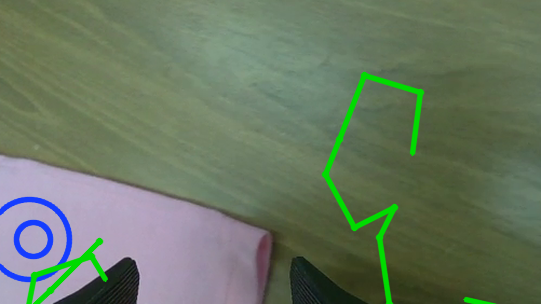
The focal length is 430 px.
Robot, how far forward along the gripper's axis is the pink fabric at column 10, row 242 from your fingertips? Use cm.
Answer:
7.3
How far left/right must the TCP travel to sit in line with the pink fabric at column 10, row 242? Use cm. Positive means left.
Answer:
+12.8
